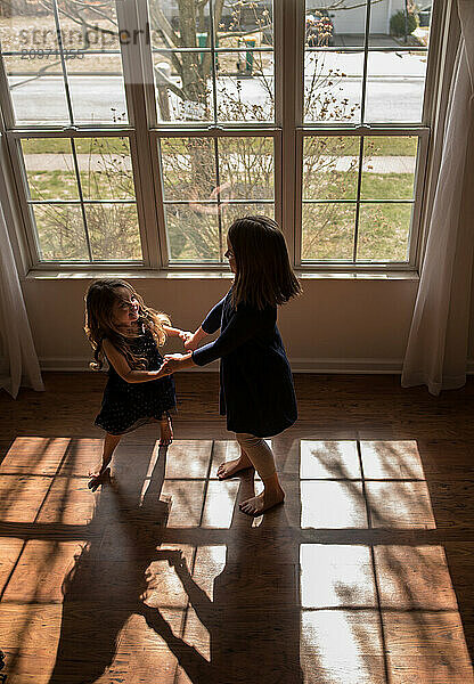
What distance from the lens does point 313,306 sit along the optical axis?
3279 mm

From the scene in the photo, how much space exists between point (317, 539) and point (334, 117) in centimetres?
188

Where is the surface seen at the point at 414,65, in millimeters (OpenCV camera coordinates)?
(789, -1231, 2820)

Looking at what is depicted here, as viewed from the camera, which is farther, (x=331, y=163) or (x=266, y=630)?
(x=331, y=163)

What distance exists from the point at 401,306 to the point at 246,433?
1301 millimetres

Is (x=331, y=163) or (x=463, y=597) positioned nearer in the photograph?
(x=463, y=597)

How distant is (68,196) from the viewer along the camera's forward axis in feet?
10.4

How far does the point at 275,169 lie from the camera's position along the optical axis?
120 inches

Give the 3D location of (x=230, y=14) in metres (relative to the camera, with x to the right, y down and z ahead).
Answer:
(-0.03, -1.43, 2.77)

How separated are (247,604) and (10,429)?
1525mm

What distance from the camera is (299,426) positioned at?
3.02 metres

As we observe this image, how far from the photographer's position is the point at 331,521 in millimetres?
2477

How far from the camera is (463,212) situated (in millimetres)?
2893

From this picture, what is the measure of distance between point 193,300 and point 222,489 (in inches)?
42.4

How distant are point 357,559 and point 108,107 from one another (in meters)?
2.27

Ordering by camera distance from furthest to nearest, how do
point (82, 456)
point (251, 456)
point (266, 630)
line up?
1. point (82, 456)
2. point (251, 456)
3. point (266, 630)

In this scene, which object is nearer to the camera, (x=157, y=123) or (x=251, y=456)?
(x=251, y=456)

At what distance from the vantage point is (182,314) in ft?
11.0

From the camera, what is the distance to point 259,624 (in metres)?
2.09

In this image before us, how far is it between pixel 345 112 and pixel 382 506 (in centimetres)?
177

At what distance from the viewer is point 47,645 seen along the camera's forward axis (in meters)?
2.04

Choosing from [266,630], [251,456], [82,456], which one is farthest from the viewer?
[82,456]

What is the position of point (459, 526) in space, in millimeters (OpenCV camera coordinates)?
(859, 710, 2441)
